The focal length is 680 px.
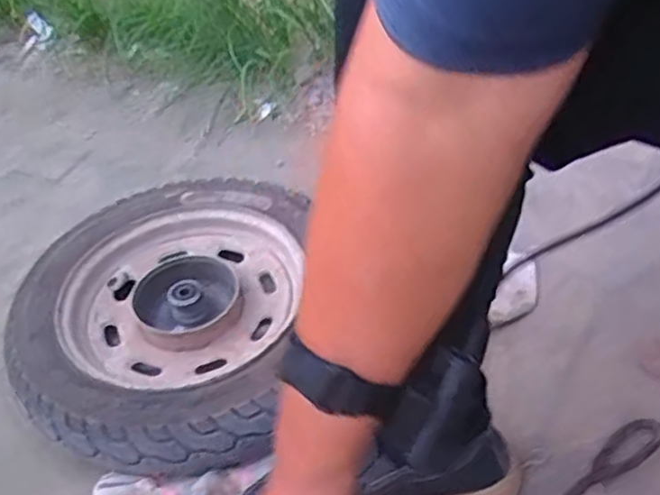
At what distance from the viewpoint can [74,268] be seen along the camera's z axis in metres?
0.811

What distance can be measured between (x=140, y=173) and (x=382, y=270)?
0.785 m

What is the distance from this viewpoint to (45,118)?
1208 millimetres

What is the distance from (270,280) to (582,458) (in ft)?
1.297

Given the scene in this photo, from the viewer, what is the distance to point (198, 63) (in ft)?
3.695

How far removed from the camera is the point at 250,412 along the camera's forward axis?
2.028 feet

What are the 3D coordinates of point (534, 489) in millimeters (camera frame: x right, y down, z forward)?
(196, 231, 611)

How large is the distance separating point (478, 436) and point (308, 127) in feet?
1.999

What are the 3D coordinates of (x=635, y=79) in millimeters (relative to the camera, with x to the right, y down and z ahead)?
(188, -99, 432)

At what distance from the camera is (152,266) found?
0.823m

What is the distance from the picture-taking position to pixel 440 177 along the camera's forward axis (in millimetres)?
306

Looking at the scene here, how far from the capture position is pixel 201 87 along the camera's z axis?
112.3 centimetres

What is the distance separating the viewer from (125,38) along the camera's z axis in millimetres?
1203

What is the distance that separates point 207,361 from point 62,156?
0.544 metres

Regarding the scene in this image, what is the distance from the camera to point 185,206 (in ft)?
2.816

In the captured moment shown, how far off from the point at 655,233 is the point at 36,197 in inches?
33.17

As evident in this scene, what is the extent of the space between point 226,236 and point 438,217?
21.74 inches

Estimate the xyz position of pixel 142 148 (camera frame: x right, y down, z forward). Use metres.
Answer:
(-0.280, -0.140, 1.083)
